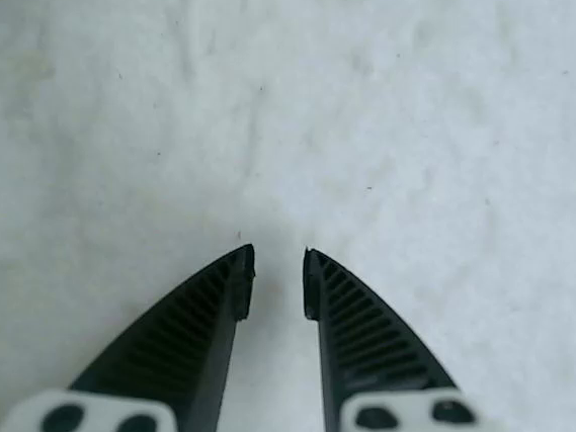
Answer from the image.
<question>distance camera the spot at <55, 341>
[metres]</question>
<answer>~0.142 metres</answer>
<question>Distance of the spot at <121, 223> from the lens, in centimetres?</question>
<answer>~14.6 centimetres</answer>
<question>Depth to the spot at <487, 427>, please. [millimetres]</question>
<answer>~73 millimetres</answer>
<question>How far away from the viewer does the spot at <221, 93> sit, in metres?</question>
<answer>~0.151 metres</answer>
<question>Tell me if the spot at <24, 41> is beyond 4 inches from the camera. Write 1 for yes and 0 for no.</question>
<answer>1</answer>
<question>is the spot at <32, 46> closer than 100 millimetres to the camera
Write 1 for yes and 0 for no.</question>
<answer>0</answer>
